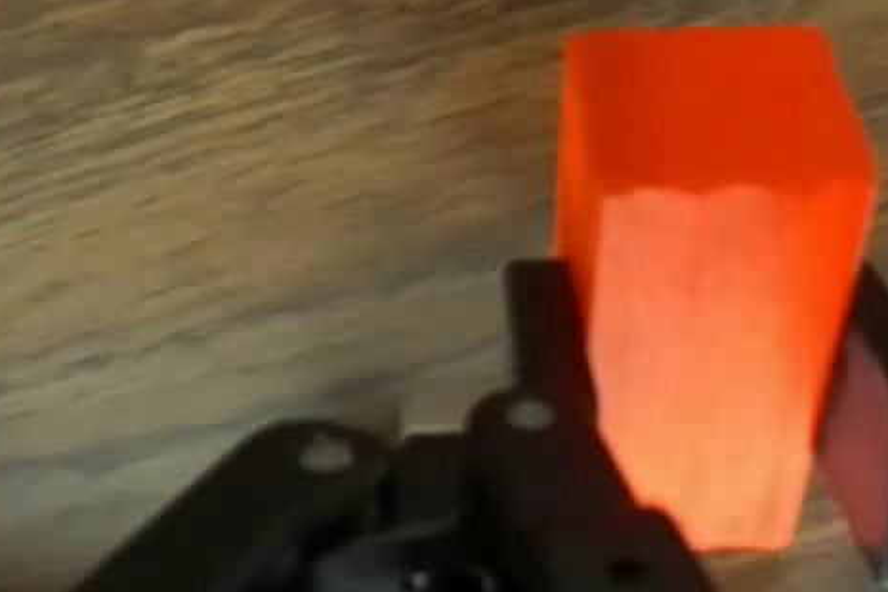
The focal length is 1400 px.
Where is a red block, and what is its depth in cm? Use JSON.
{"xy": [718, 167], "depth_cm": 14.5}
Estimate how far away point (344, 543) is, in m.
0.113
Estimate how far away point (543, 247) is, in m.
0.222
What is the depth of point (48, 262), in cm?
21.1
